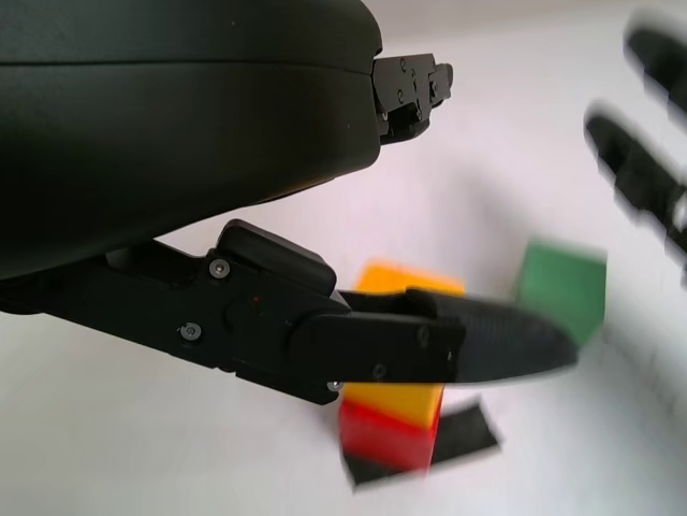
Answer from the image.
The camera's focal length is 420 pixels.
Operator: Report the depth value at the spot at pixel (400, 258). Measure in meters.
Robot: The camera is 0.328 meters from the spot at pixel (400, 258).
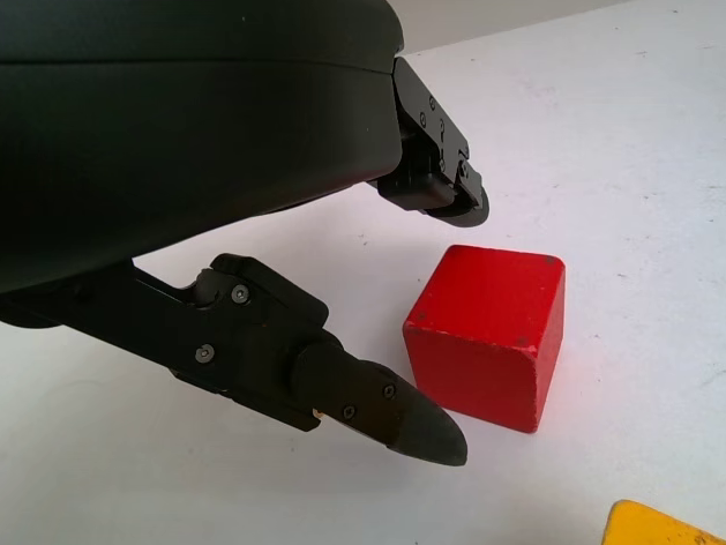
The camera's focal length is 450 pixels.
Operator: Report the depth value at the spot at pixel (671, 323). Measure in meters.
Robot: The camera is 0.192 meters from the spot at pixel (671, 323).
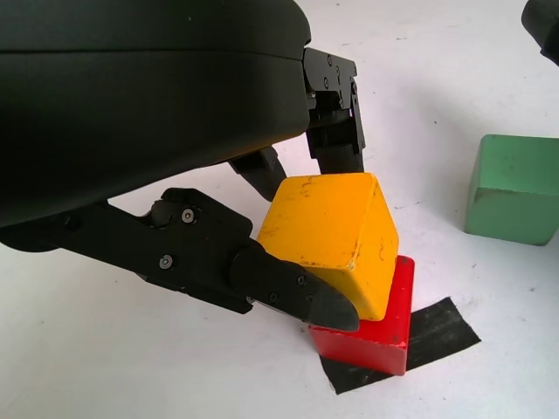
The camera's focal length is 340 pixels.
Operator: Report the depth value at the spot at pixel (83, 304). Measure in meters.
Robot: The camera is 0.273 meters from the spot at pixel (83, 304).
